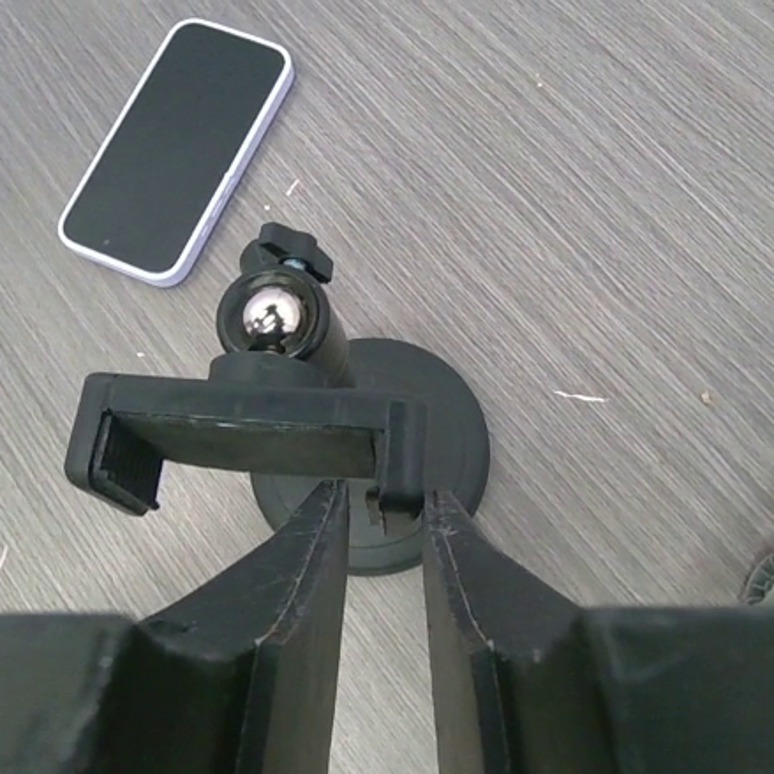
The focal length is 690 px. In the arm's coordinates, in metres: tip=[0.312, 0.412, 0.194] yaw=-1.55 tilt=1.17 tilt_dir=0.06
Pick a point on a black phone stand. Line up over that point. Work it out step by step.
Black phone stand: pixel (251, 432)
Going straight down, the gripper lands at: (381, 505)
Error right in the picture ≈ -0.025 m
Error up in the picture ≈ 0.013 m
Picture right, in the arm's axes = (cos(yaw), sin(yaw)) = (cos(-1.55), sin(-1.55)) = (0.021, -1.000)
Picture up, in the arm's axes = (-sin(yaw), cos(yaw)) = (1.000, 0.021)
Move = error right × picture right + error up × picture up = -0.025 × (0.021, -1.000) + 0.013 × (1.000, 0.021) = (0.012, 0.025) m
Goal = tip + move = (0.312, 0.412) + (0.012, 0.025) = (0.324, 0.437) m
Distance to move = √(0.012² + 0.025²) = 0.028 m
Already lined up (within 0.02 m)? 0.028 ≥ 0.02, so no
